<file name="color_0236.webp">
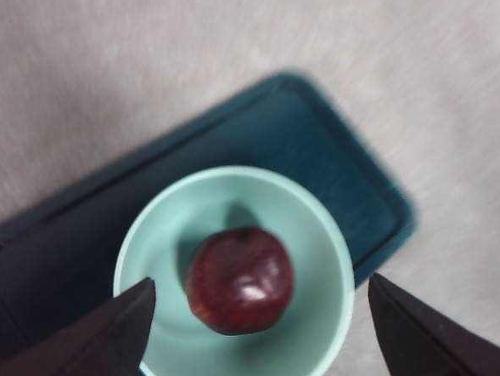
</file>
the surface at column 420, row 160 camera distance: 315mm
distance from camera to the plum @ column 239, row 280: 207mm
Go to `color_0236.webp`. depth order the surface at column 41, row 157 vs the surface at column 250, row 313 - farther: the surface at column 41, row 157
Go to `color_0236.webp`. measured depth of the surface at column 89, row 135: 268mm
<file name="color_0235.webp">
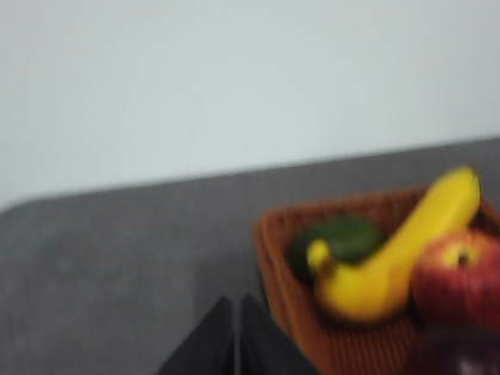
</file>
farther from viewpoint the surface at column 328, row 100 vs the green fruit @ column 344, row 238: the surface at column 328, row 100
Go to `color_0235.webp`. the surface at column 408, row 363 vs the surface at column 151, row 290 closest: the surface at column 408, row 363
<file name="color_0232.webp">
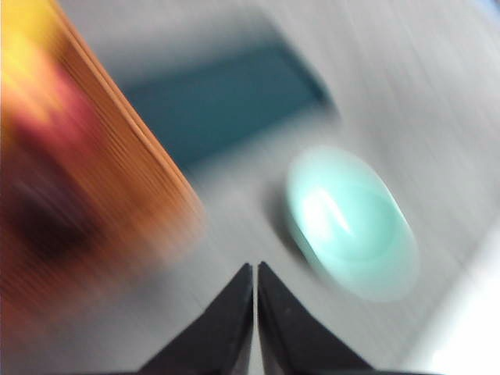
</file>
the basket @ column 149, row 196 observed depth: 343mm
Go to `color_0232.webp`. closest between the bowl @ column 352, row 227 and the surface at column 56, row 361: the surface at column 56, row 361
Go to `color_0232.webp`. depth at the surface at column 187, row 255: 355mm
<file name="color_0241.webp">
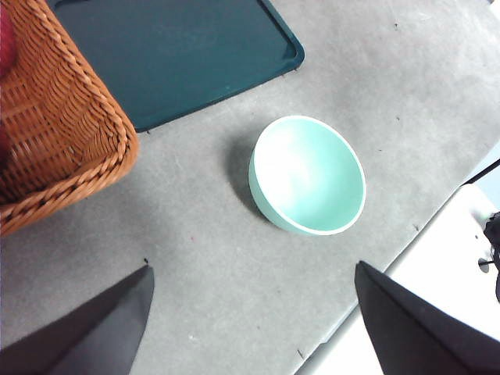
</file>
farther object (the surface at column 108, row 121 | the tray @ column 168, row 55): the tray @ column 168, row 55
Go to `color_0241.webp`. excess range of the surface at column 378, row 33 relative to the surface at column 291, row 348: 244mm
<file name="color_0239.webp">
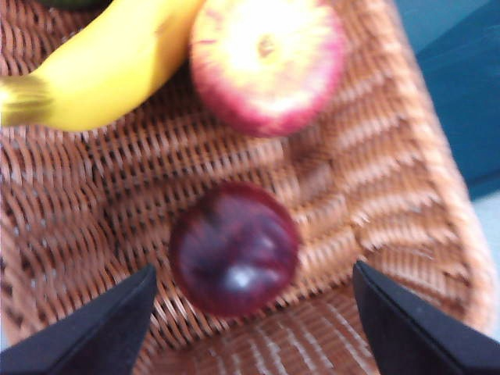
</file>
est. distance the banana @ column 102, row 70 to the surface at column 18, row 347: 109mm
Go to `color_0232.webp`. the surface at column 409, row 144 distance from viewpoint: 542mm
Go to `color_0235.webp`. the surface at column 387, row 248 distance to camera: 421mm
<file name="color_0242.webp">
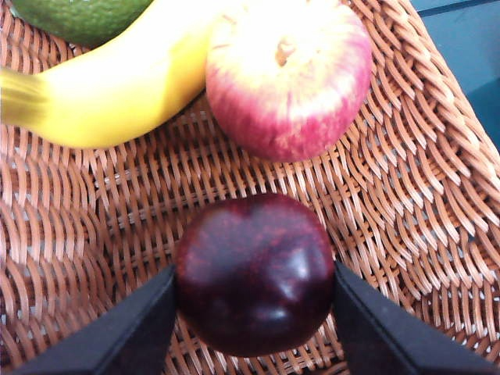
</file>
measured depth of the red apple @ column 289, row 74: 130mm
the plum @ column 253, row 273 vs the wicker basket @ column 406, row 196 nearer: the plum
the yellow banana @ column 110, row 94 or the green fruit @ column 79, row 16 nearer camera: the yellow banana
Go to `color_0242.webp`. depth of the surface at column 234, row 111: 138mm
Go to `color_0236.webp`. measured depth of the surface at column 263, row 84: 306mm
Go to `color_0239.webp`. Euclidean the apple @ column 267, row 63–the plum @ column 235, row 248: 75mm
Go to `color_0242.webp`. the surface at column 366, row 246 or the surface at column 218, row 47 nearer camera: the surface at column 218, row 47
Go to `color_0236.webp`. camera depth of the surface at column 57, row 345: 84mm
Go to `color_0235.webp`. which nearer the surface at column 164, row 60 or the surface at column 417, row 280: the surface at column 417, row 280
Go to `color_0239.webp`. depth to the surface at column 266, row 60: 143mm
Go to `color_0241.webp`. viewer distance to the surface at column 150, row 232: 306mm
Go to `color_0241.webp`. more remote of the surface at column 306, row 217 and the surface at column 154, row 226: the surface at column 306, row 217
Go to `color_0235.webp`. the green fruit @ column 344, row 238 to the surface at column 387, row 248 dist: 33mm
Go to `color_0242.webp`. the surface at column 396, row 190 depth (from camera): 165mm
